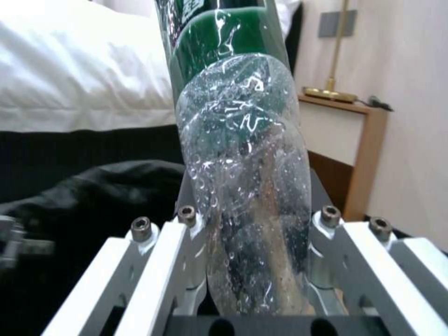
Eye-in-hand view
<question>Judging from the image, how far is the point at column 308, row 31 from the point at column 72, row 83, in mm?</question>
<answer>1197 mm</answer>
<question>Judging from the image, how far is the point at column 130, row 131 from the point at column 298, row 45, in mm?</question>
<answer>1057 mm</answer>
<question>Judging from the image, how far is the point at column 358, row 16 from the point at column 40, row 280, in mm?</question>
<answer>1368 mm</answer>
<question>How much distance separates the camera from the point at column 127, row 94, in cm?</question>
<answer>61.1 cm</answer>
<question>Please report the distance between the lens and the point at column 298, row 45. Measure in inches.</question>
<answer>51.5 in</answer>
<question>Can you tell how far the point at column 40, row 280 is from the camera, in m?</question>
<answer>0.225 m</answer>
